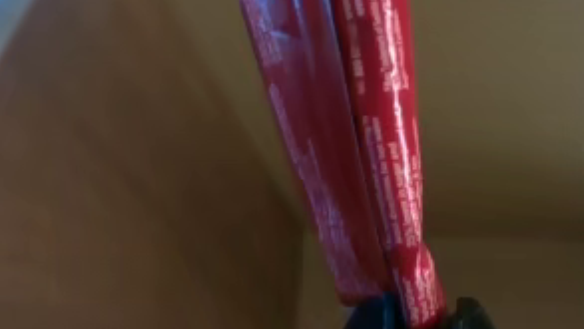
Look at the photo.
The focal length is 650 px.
<question>the spot at (134, 174) further than 0.62 metres from cam</question>
<answer>No.</answer>
<question>Nearer to camera: the spot at (319, 112), or the spot at (461, 256)?</question>
<answer>The spot at (319, 112).</answer>
<question>Please report the distance between the lens and the spot at (152, 0). A rough figure will do.</question>
<answer>0.41 metres.</answer>
<question>How far into the scene is the spot at (491, 16), counting from the camera? A rough figure will do.</question>
<answer>0.37 metres.</answer>
<question>What depth does the camera see the spot at (481, 322) at? A rough figure will do.</question>
<answer>0.08 metres.</answer>
